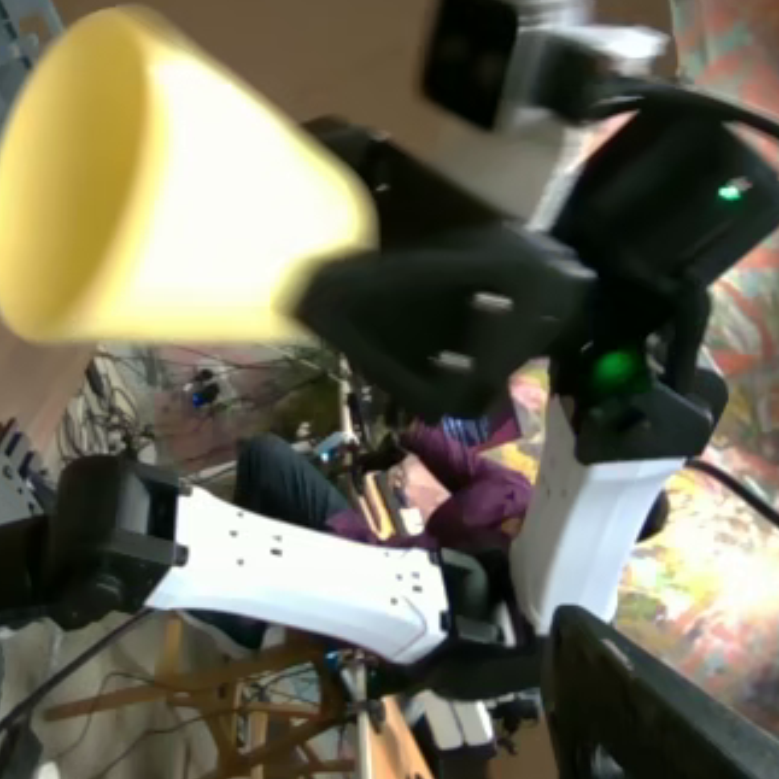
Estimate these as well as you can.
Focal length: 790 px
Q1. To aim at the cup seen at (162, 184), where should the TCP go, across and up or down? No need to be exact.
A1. left 2cm, up 3cm

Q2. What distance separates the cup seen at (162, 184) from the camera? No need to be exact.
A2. about 16cm

